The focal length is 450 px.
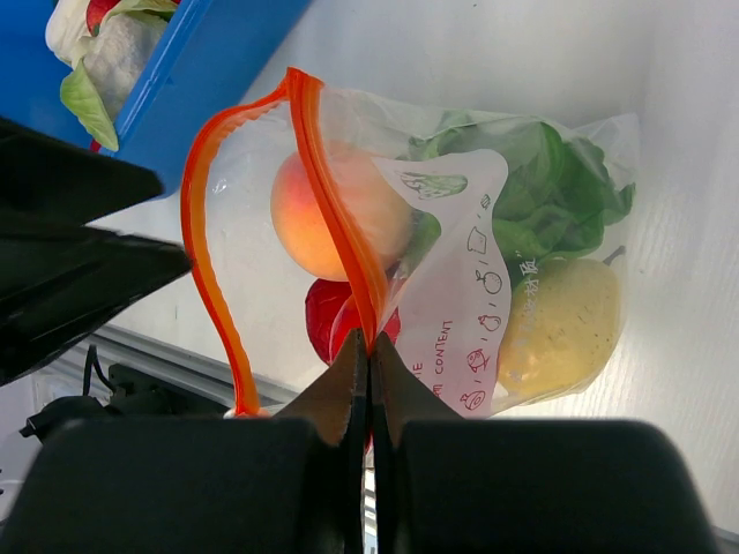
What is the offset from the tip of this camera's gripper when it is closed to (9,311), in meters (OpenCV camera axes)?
(-0.131, -0.009, 0.014)

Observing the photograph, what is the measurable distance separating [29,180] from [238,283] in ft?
0.861

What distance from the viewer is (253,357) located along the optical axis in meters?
0.488

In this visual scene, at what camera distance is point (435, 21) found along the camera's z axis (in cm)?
34.4

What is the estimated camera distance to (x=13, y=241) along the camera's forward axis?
6.03 inches

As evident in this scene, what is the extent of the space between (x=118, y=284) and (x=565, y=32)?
1.037 ft

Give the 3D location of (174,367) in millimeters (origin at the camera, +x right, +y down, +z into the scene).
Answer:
(-244, 105, 552)

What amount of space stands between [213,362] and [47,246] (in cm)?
38.1

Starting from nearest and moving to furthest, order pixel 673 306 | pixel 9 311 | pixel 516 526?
pixel 516 526 < pixel 9 311 < pixel 673 306

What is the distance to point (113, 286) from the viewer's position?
18.2cm

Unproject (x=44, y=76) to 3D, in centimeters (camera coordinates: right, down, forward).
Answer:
(-35.9, -22.4, 48.7)

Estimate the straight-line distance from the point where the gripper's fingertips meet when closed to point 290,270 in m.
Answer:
0.308

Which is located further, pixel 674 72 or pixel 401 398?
pixel 674 72

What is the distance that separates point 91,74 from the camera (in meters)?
0.336

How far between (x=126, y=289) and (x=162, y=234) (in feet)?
1.207

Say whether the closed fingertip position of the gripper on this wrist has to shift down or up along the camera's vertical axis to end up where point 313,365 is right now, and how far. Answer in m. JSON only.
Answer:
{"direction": "down", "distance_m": 0.064}

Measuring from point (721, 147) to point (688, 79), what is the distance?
47 millimetres

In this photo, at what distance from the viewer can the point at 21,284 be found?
0.530 feet

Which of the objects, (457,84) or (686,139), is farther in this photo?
(457,84)

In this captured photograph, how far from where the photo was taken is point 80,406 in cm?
46.4

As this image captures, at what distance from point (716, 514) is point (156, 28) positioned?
0.553 metres

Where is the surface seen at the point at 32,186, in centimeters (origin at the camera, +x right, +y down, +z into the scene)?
(-17.2, -4.8, 22.5)

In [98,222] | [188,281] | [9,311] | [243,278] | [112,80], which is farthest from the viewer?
[98,222]

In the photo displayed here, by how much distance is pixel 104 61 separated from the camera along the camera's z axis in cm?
33.6

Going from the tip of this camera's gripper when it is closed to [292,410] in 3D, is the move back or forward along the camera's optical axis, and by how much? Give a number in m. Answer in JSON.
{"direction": "back", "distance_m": 0.065}

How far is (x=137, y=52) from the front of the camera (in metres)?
0.343

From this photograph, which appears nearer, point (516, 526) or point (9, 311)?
point (516, 526)
